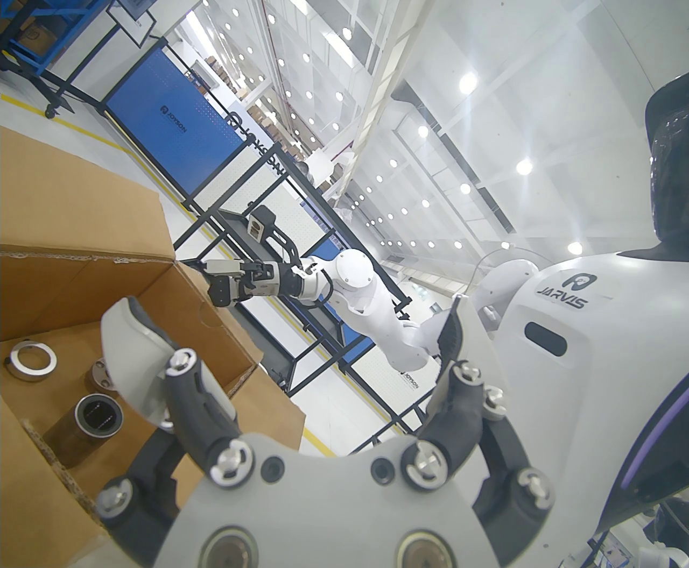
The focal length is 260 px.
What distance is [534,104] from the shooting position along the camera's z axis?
373.8 cm

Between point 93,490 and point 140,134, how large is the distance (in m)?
3.62

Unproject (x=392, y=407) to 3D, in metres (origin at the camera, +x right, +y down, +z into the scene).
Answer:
(0.851, 1.613, 3.454)

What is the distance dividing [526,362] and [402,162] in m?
7.12

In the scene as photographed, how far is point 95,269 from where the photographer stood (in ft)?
0.96

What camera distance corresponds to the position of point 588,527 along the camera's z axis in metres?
0.23

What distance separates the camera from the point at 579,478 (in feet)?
0.78

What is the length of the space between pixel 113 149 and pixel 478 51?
16.854ft

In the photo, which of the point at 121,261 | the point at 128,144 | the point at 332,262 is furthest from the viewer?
the point at 128,144

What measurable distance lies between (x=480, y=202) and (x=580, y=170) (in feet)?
6.19

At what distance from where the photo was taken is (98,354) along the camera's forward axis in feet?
1.21

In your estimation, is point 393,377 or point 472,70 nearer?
point 393,377

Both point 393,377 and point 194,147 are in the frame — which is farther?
point 393,377

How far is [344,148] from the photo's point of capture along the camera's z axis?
621.8 centimetres

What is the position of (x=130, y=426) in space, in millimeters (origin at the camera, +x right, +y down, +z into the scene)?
(-273, 189, 338)

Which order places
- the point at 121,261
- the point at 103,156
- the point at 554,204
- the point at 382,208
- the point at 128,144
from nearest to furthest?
the point at 121,261 < the point at 103,156 < the point at 128,144 < the point at 554,204 < the point at 382,208

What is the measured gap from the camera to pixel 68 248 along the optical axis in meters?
0.24

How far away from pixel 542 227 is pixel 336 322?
222.09 inches

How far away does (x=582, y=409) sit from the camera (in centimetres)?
24.4

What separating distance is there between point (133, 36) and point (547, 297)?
3.38 metres

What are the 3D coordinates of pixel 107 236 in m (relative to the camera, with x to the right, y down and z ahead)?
(-0.270, -0.064, 0.302)

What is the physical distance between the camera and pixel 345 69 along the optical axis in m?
5.08

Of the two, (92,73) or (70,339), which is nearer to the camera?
(70,339)
